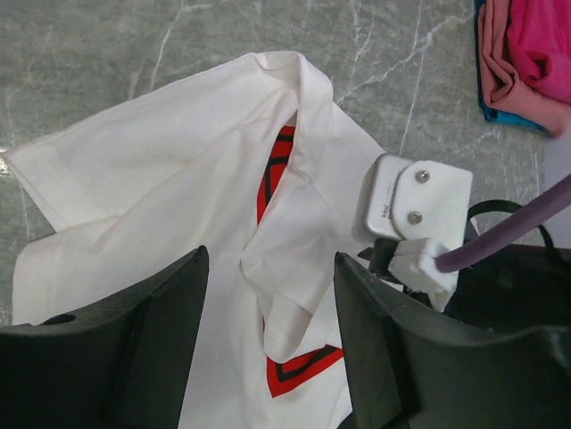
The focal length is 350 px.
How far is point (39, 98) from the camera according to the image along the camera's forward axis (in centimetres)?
23.5

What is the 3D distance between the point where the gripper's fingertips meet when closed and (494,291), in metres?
0.127

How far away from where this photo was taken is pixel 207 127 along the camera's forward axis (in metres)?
0.297

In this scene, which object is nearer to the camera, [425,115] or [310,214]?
[310,214]

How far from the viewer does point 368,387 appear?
90 millimetres

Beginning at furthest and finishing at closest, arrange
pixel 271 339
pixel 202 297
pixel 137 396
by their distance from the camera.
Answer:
pixel 271 339 → pixel 202 297 → pixel 137 396

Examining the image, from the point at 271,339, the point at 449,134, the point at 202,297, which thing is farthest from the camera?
the point at 449,134

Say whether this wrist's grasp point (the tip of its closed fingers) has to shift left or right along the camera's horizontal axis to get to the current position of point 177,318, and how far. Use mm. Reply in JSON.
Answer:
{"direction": "left", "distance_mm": 27}

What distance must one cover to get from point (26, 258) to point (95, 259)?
41mm

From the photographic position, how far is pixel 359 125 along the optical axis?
15.74 inches

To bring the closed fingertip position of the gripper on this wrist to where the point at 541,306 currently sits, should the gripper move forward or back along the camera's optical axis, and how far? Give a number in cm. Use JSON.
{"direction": "forward", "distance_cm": 2.4}

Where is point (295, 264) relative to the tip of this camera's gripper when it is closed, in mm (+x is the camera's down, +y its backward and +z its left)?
(29, -187, -17)

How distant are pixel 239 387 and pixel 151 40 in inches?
11.67

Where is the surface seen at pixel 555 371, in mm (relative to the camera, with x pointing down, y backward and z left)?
(15, -33, -26)

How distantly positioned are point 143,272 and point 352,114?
0.275 metres

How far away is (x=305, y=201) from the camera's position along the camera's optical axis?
13.79 inches

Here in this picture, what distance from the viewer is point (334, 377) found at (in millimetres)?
339

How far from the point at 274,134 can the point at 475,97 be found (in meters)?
0.411

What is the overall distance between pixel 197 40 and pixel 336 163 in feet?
0.581

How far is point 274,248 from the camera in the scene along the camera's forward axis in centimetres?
32.9

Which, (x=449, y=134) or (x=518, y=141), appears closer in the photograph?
(x=449, y=134)

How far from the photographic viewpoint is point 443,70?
493 millimetres

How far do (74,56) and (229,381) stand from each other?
0.279 meters

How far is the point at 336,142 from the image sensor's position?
372 millimetres

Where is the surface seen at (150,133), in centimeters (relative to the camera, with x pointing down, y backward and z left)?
(-6.5, -27.3, 10.5)

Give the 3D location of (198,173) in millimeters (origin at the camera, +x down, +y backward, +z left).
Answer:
(-36, -290, 71)
